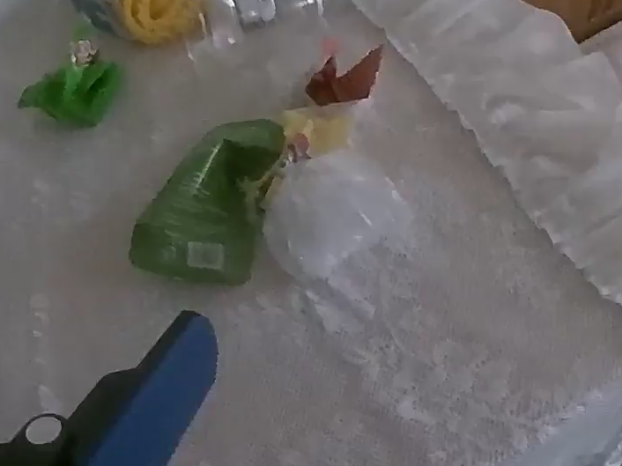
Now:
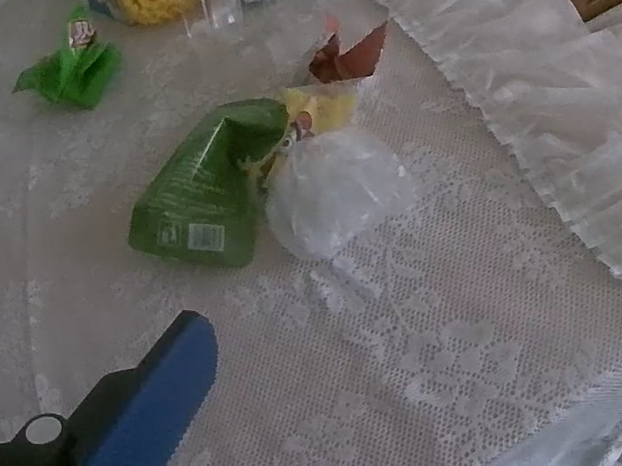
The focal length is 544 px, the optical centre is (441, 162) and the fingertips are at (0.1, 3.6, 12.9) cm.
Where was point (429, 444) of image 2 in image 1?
[420, 460]
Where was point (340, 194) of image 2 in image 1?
[336, 215]
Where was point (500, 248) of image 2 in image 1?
[492, 269]
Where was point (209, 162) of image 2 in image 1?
[208, 182]
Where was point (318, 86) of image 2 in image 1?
[315, 109]
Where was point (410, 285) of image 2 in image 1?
[404, 305]
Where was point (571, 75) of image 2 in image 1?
[564, 97]
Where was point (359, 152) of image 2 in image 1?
[353, 175]
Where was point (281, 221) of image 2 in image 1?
[278, 241]
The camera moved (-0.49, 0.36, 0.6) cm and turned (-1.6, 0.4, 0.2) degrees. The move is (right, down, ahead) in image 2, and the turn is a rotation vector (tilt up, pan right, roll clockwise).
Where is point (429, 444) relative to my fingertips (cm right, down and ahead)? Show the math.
In image 1: (420, 460)
Lens distortion: too large to triangulate
Estimated depth ~ 20.9 cm
Right of the camera ~ -0.5 cm
Down from the camera ~ 12.0 cm
Offset = (right, down, depth) - fingertips = (-0.5, 12.0, 20.9) - (0.1, 3.6, 12.9) = (-0.6, 8.4, 8.0) cm
Between the fingers? no
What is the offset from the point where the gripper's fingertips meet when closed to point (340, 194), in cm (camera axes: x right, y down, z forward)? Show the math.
In image 1: (336, 215)
Lens distortion: small
Corrected for the turn = (336, 215) rotated by (1.6, -0.4, -0.2) degrees = (332, 200)
Parallax in x = 332 - 340 = -8 px, too small to triangulate
Estimated depth ~ 22.8 cm
Right of the camera = (x - centre x) * depth / focal length = (340 - 441) * 22.8 / 544 = -4.2 cm
Down from the camera = (y - centre y) * depth / focal length = (194 - 162) * 22.8 / 544 = 1.3 cm
Offset = (right, down, depth) - fingertips = (-4.2, 1.3, 22.8) - (0.1, 3.6, 12.9) = (-4.3, -2.3, 9.9) cm
Between the fingers? no
